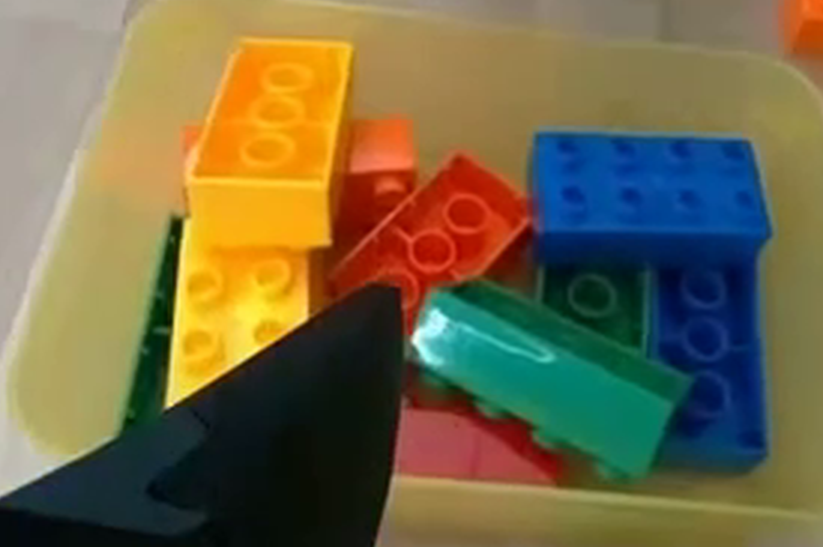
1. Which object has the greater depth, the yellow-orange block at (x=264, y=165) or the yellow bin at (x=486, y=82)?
the yellow bin
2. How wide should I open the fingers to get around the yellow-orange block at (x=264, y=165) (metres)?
0.033 m
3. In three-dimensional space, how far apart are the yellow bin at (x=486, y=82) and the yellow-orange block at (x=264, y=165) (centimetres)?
8.0 cm
